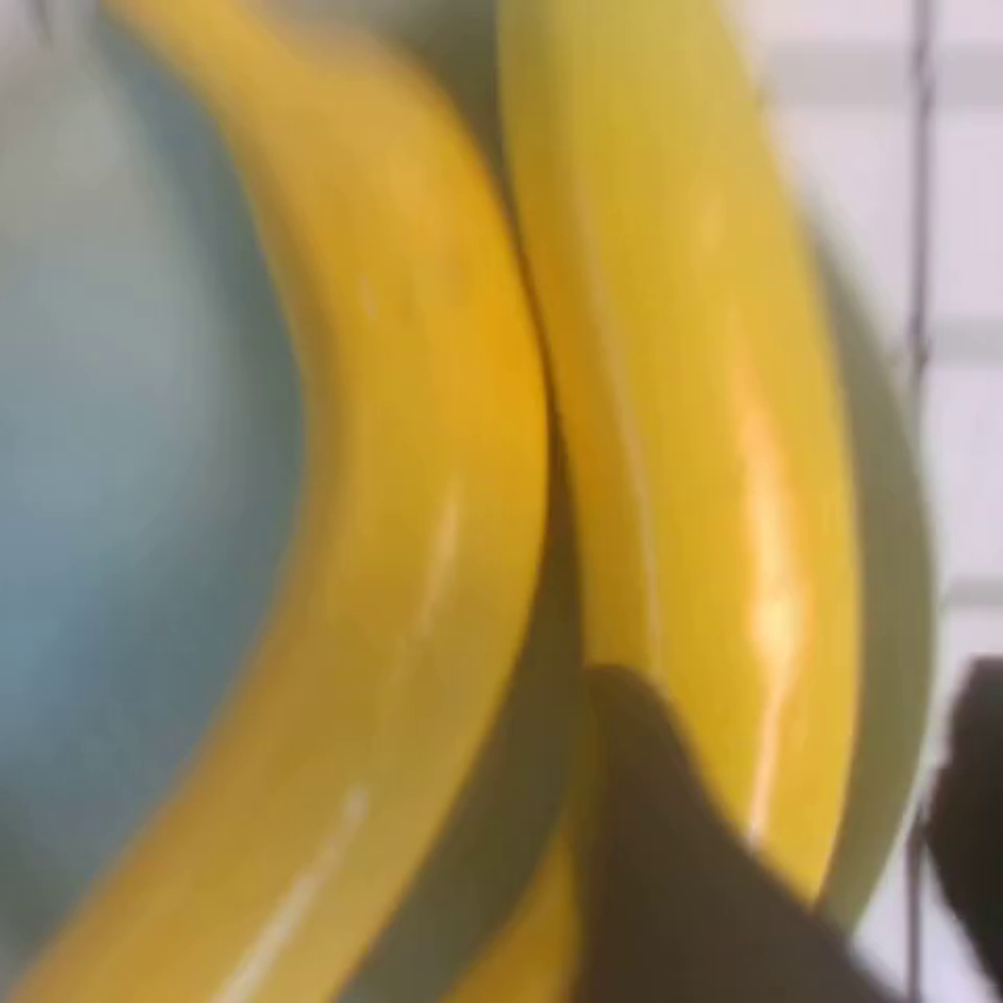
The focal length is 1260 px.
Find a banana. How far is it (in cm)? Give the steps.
Position in the image: (690, 350)
Opposite edges: (571, 462), (842, 419)
Size in pixels = sqrt((842 - 571)^2 + (462 - 419)^2) = 274 px
Actual size ≈ 4.0 cm
Distance = focal length * actual size / size in pixels = 1260 * 4.0 / 274 = 18.4 cm
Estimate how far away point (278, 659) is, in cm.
18.6
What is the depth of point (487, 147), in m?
0.20
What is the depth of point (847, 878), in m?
0.20
